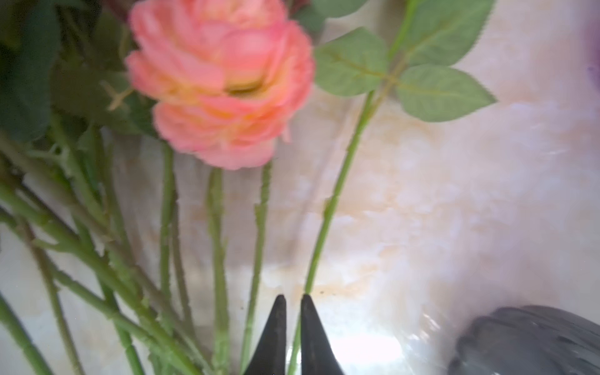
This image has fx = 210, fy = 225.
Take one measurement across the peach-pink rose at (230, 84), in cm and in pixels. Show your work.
Real size ≈ 6.7 cm
Edge pixels: (132, 84), (311, 84)
Apparent size = 311 − 132 = 179 px
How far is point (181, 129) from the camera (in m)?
0.077
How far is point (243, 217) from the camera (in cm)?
14.0
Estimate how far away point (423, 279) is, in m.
0.139
